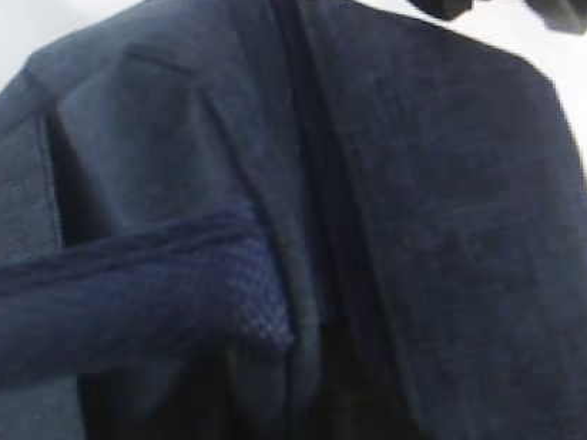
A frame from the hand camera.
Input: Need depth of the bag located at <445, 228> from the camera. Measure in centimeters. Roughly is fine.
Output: 11
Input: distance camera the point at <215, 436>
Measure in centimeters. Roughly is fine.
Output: 8
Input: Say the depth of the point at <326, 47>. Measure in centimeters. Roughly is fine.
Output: 11
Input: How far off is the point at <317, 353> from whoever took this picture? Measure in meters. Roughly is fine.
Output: 0.10
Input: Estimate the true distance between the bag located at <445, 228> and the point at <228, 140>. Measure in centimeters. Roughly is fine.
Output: 4
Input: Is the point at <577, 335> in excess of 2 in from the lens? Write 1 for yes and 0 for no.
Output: 1
